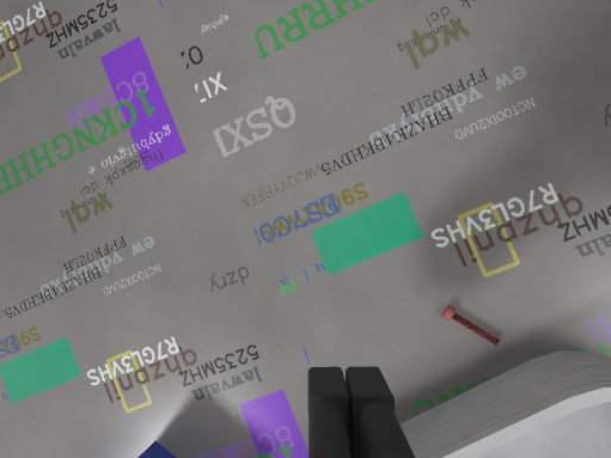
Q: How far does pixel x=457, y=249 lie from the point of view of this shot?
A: 17.6 cm
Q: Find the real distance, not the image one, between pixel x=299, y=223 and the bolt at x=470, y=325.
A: 8.0 cm
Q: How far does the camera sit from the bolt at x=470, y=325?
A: 17.2 cm
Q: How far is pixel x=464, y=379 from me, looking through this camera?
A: 17.7 cm
